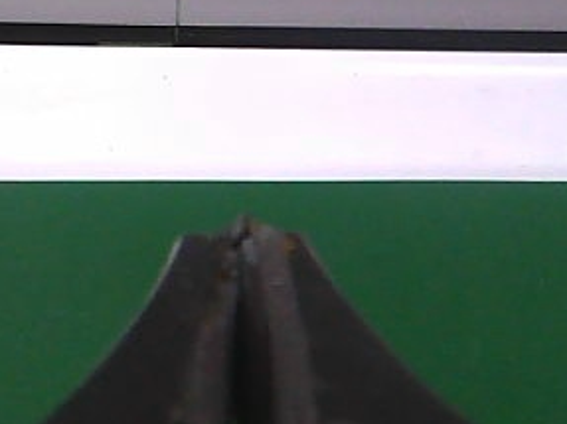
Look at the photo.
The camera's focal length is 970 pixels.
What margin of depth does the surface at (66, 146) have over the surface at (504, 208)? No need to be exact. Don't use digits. four inches
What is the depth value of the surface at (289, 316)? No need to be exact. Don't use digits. four inches
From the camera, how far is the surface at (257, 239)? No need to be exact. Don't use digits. four inches
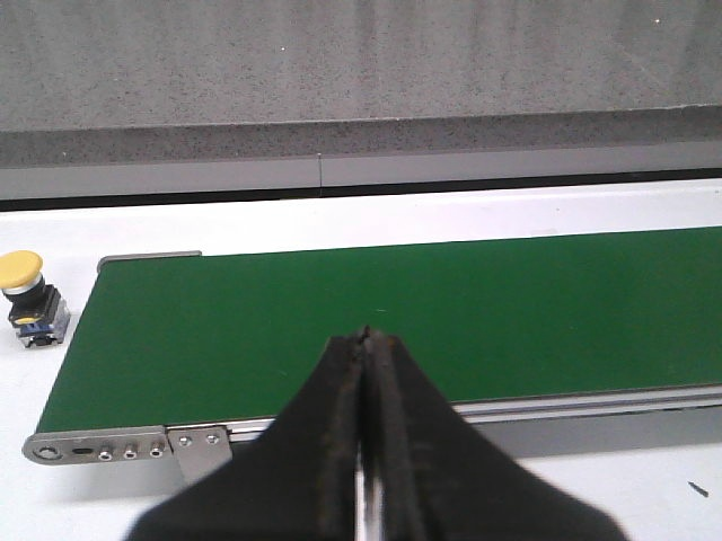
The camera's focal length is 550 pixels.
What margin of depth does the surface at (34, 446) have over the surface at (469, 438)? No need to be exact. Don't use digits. nine inches
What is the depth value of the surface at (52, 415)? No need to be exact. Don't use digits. thirteen inches
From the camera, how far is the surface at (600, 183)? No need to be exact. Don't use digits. twenty-five inches
